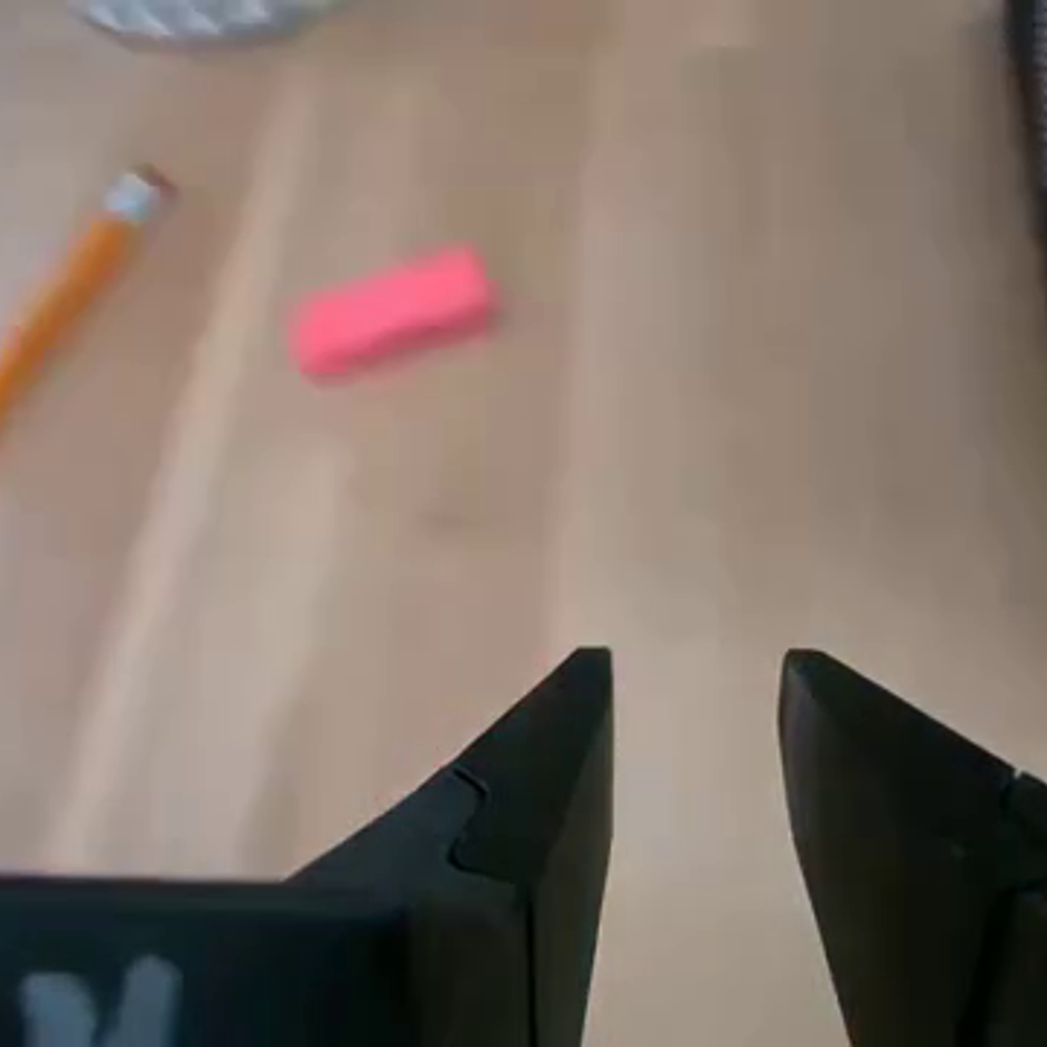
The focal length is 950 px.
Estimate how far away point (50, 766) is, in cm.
18.9
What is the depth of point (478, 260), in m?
0.243
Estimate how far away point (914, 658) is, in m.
0.187
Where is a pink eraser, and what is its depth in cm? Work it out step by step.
Pixel: (388, 309)
Edge pixels: (290, 347), (495, 282)
Apparent size = √((495 - 290)² + (347 - 282)²) = 215 px
Real size ≈ 5.3 cm
Distance = focal length × real size / apparent size = 950 × 5.3 / 215 = 23.4 cm
